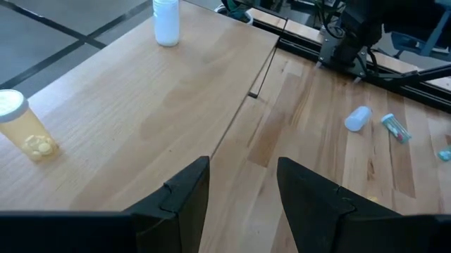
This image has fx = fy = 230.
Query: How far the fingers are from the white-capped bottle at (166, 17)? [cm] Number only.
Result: 24.2
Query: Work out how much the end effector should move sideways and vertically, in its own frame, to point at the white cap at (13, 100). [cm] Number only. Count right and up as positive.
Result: [-15.7, 2.0]
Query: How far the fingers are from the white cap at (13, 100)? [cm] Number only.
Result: 16.8
